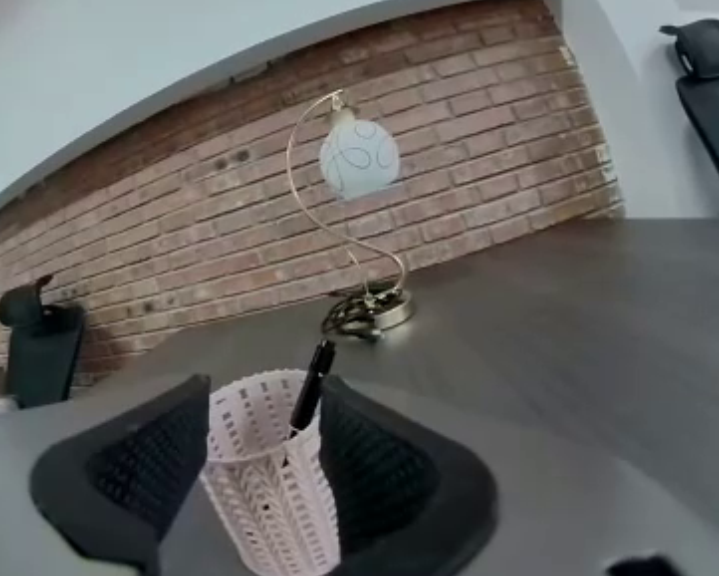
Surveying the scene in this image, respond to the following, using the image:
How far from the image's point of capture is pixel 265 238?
0.787 metres

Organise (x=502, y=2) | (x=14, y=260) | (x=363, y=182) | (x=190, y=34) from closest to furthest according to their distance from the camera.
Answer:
(x=363, y=182) → (x=190, y=34) → (x=502, y=2) → (x=14, y=260)

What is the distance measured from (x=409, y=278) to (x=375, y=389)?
0.454 metres

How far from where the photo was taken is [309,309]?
0.721m

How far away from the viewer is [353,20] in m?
0.596

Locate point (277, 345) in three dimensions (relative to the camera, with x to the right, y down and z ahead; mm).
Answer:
(-142, 107, 532)

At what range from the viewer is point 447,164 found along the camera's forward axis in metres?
0.773

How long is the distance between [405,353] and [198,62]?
0.808 metres

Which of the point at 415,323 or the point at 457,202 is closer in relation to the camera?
the point at 415,323

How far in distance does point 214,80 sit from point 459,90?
0.684m

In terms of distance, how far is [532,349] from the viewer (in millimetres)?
327

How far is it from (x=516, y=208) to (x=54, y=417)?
1.114 meters

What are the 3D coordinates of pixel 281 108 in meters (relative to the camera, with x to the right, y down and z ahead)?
(-0.193, -0.495, 0.717)

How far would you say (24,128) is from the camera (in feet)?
1.716

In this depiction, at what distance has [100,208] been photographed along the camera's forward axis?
0.738 m

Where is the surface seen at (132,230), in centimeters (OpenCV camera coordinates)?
(-71.7, -16.7, 76.2)

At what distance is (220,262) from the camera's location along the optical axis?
795mm

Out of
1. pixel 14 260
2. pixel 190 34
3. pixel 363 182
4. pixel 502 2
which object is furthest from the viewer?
pixel 14 260

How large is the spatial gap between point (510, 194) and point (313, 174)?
1.763 ft

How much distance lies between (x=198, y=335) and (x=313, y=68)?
31.71 inches

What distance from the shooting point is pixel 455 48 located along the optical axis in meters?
0.709
